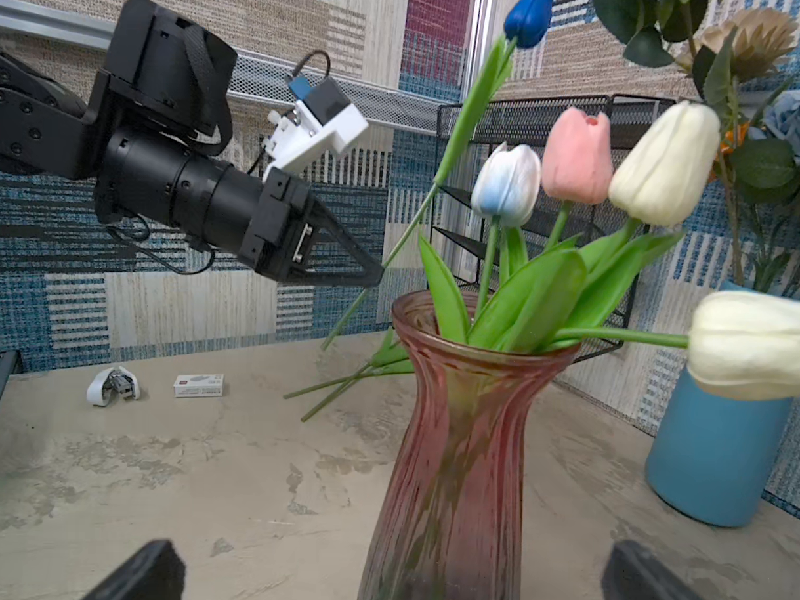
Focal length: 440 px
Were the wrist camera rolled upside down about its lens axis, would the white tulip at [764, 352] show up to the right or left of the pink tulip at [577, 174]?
Left
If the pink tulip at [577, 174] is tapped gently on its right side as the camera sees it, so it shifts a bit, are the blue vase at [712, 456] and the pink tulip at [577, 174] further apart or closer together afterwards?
Further apart
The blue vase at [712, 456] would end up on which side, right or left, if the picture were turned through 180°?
Left
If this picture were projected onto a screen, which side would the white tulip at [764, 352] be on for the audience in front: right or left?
Right
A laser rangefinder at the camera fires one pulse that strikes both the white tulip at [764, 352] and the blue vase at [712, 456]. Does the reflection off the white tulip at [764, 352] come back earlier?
Yes
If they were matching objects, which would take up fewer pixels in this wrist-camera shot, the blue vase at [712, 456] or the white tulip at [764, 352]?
The blue vase
